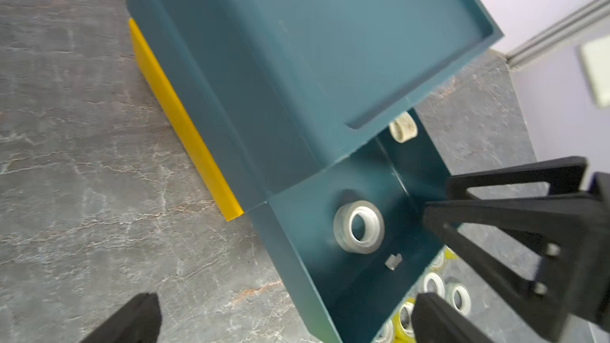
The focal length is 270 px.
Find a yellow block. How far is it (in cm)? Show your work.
Pixel: (167, 97)
Edge pixels: (130, 33), (235, 217)
Apparent size = √((235 − 130)² + (217 − 33)²) = 212 px
Real size ≈ 19.8 cm
Distance from the camera = focal length × real size / apparent size = 270 × 19.8 / 212 = 25.2 cm
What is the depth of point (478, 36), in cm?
18.5
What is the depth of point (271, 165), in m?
0.150
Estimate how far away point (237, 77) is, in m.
0.138
